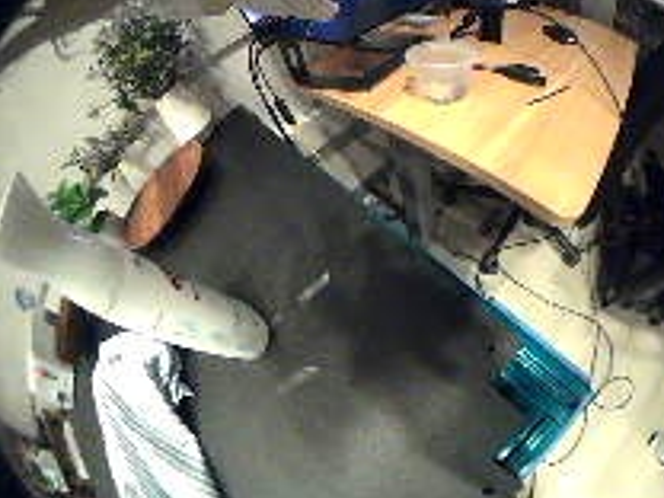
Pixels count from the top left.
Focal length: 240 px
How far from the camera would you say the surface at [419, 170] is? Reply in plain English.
0.571 metres from the camera.
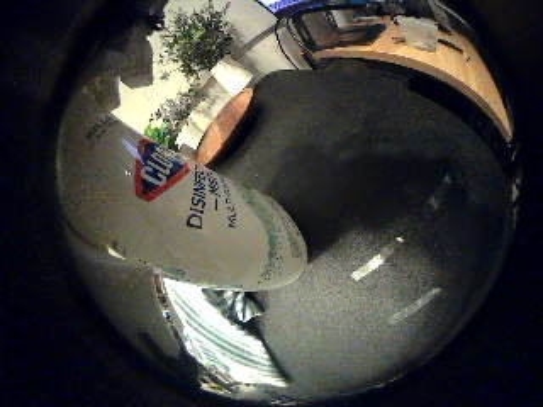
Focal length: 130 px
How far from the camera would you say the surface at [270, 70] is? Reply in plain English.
0.490 metres from the camera.
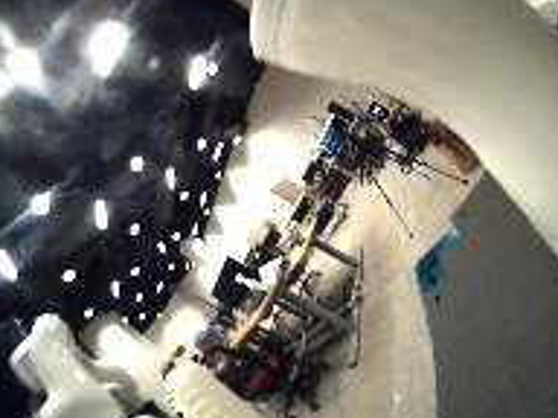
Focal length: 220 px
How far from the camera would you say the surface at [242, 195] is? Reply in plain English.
7.141 metres from the camera.
